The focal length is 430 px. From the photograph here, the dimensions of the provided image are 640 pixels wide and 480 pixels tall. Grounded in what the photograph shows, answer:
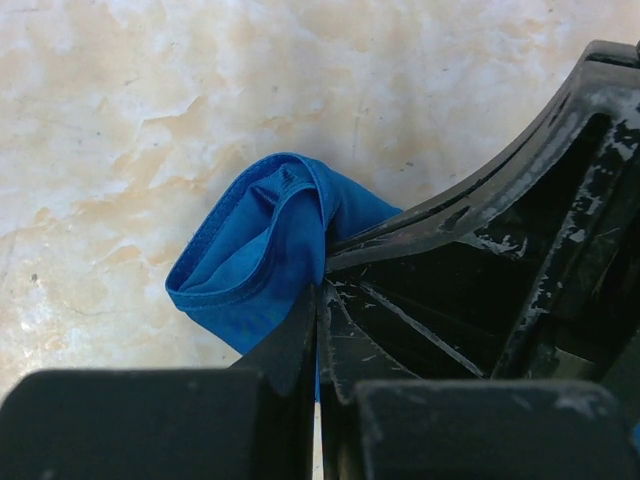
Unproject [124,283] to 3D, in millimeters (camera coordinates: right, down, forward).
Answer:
(-83, 18, 182)

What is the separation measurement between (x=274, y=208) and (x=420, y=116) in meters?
0.090

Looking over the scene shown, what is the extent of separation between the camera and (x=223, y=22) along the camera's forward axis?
0.189 m

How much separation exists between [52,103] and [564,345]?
20.0 centimetres

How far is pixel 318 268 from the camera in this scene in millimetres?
143

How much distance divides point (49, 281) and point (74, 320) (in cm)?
1.9

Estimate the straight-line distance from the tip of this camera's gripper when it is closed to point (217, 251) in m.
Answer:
0.039

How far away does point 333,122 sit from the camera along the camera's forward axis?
197 millimetres

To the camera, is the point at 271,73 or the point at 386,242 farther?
the point at 271,73

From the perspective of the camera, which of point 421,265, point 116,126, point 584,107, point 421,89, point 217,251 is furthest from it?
point 421,89

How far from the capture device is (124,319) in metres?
0.182

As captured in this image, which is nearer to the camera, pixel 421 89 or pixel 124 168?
pixel 124 168

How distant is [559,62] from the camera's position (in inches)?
8.55

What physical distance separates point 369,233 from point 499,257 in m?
0.047

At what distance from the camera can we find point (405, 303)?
132 millimetres

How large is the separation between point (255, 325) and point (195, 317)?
2.1 centimetres

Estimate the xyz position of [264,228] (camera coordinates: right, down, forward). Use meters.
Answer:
(-0.021, -0.004, 0.160)

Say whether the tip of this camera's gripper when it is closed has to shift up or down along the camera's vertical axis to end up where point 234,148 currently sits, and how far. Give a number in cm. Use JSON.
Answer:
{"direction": "up", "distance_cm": 6.0}

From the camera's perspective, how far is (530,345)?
3.98 inches

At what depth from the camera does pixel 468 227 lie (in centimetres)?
10.0

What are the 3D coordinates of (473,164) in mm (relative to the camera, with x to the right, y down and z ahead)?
(74, -37, 209)

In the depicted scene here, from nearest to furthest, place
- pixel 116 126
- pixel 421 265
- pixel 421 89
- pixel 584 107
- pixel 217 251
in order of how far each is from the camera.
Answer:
pixel 584 107
pixel 421 265
pixel 217 251
pixel 116 126
pixel 421 89

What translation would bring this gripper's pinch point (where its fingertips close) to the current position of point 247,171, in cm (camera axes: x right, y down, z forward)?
(-2.7, -4.6, 1.6)

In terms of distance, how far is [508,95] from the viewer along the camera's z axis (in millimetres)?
212

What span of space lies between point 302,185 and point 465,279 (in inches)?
2.43

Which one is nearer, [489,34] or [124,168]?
[124,168]

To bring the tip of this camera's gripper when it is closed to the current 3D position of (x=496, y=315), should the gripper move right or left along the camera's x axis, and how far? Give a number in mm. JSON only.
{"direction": "right", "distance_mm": 48}
